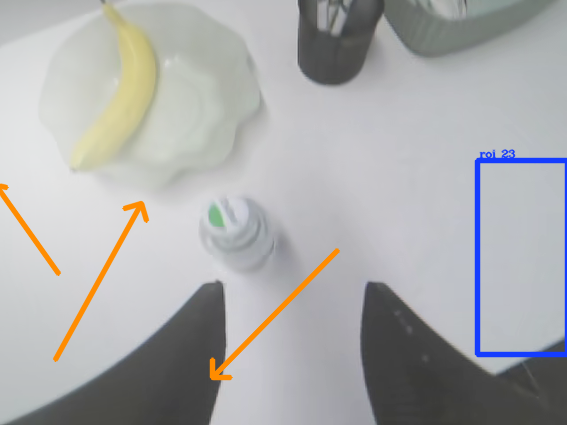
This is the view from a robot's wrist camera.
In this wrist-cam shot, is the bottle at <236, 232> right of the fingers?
No
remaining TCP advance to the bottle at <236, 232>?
6.2 inches
